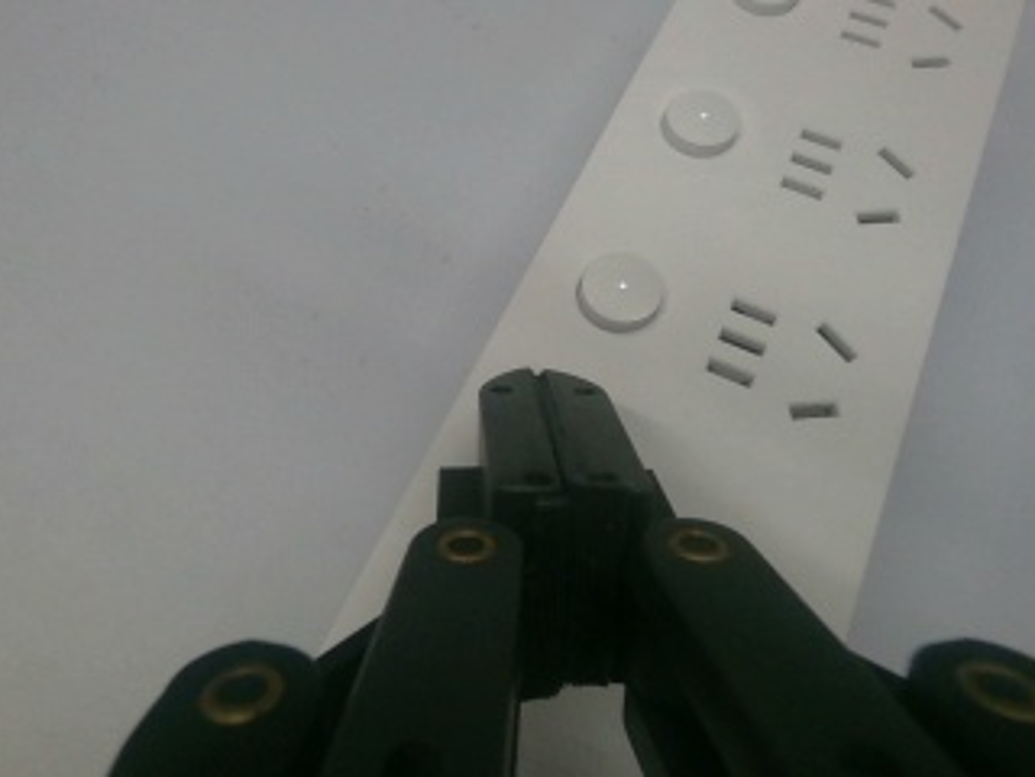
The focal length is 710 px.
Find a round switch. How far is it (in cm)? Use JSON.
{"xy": [619, 289], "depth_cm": 12.9}
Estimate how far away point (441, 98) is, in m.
0.19
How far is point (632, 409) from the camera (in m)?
0.12
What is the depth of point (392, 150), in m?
0.18
